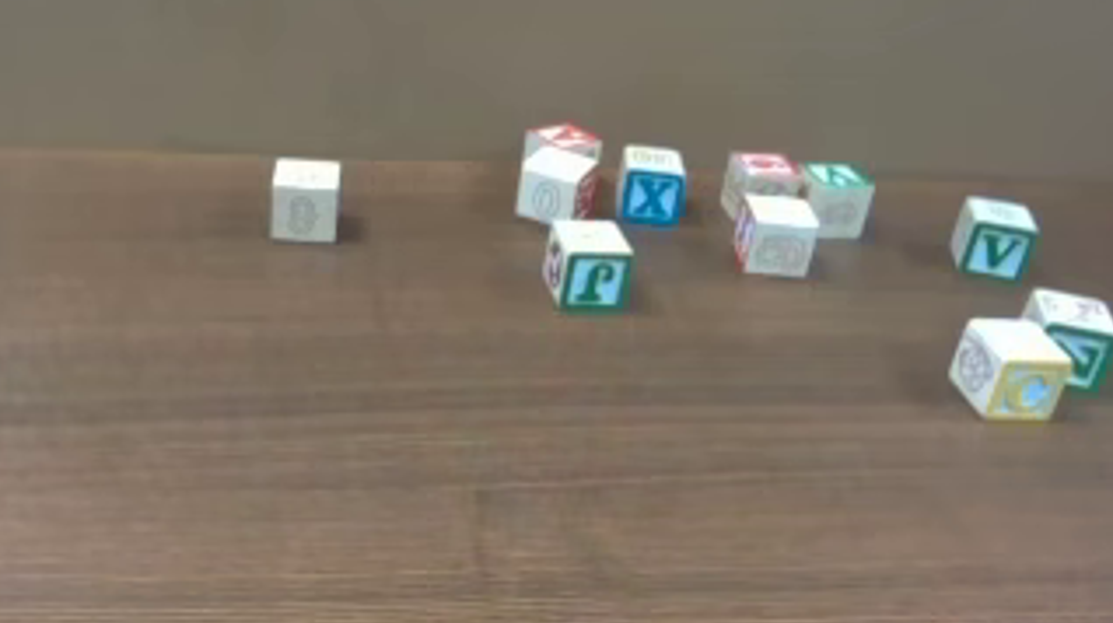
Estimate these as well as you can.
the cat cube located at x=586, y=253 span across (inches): 1.5
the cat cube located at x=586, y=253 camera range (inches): 19.3
